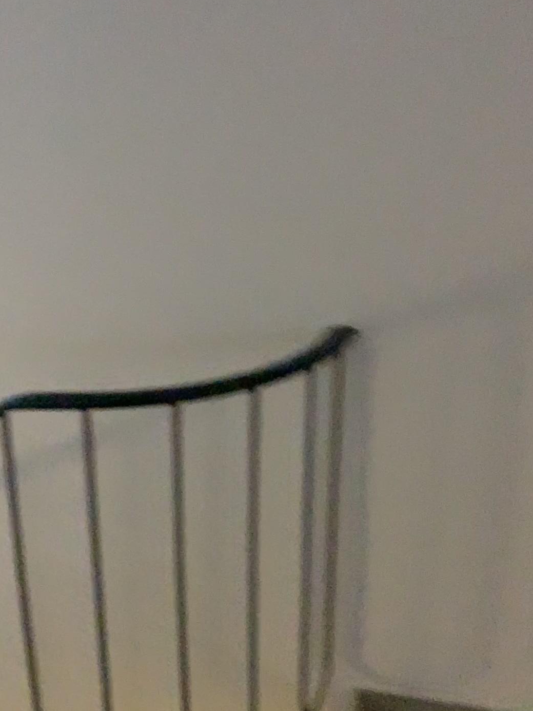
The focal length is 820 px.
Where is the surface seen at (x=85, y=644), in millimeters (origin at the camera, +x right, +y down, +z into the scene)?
(-451, 719, 2021)

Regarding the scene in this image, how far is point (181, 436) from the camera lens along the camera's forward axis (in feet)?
5.61

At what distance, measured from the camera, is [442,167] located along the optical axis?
141 cm

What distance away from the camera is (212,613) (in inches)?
73.2

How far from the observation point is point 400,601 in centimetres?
172

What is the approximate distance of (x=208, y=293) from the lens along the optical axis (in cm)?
160

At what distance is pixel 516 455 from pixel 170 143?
0.88m

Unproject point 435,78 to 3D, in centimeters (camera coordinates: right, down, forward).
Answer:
(28, -46, 137)

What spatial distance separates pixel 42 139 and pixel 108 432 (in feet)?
2.02

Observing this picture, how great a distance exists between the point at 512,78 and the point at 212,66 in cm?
51

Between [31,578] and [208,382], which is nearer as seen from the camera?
[208,382]

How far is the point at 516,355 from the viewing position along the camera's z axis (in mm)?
1492

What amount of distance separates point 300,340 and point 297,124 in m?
0.40

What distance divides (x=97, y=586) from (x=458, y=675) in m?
0.85

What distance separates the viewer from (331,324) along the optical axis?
1559 millimetres

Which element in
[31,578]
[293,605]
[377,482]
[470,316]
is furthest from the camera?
[31,578]

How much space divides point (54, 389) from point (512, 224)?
98cm

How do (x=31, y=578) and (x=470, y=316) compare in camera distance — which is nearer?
(x=470, y=316)

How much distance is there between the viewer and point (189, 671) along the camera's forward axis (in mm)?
1923

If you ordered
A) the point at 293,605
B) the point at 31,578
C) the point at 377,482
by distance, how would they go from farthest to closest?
the point at 31,578 → the point at 293,605 → the point at 377,482

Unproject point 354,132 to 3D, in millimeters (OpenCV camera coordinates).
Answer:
(154, -388, 1429)

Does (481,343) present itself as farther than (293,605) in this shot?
No

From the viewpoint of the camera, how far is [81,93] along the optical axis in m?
1.52
